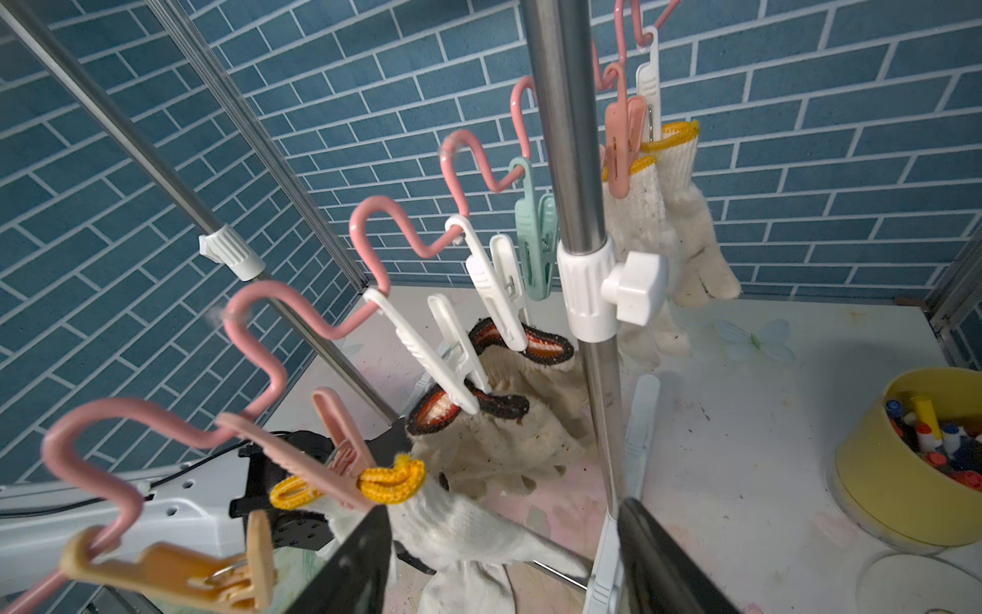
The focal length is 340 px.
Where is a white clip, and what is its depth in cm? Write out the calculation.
Pixel: (503, 301)
Endpoints: (475, 288), (518, 267)
Size in the image = √((518 - 475)² + (288 - 267)²) = 48 px
Real size ≈ 2.8 cm
Distance = focal length × real size / size in the image = 340 × 2.8 / 48 = 19.8 cm
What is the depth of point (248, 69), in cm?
65.8
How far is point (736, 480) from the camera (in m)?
0.438
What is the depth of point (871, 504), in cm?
33.7
